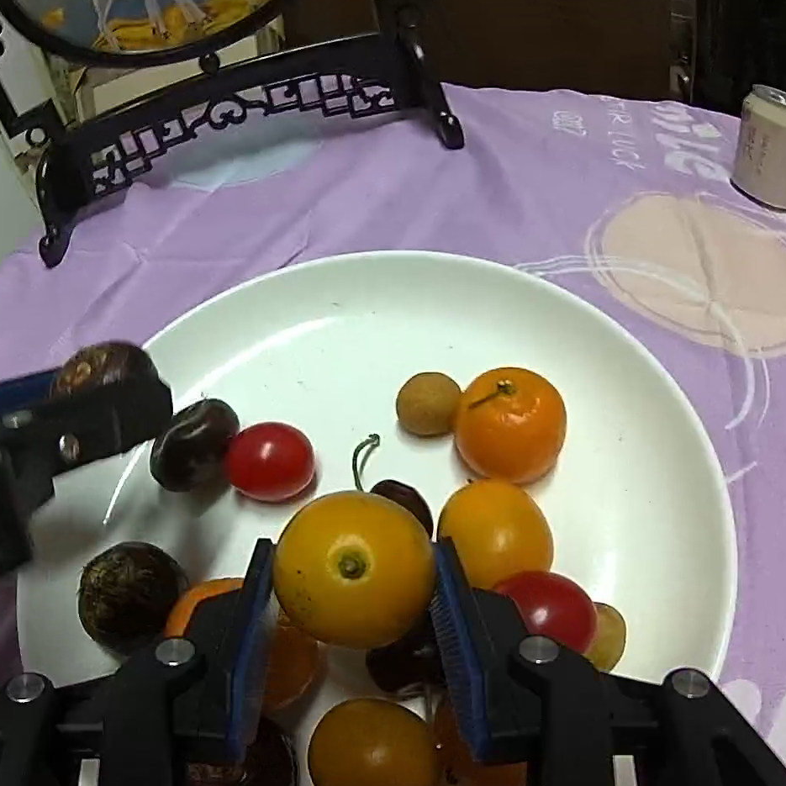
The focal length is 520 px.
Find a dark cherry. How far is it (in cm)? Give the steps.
Position in the image: (185, 456)
Endpoints: (177, 491), (208, 398)
Size in the image = sqrt((208 - 177)^2 + (491 - 398)^2) = 98 px
Actual size: about 3.8 cm
Distance = focal length * actual size / size in the image = 520 * 3.8 / 98 = 20.2 cm
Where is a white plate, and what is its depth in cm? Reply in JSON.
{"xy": [315, 345], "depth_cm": 23.8}
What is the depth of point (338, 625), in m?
0.096
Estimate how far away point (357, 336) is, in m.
0.237
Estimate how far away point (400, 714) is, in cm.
11.7
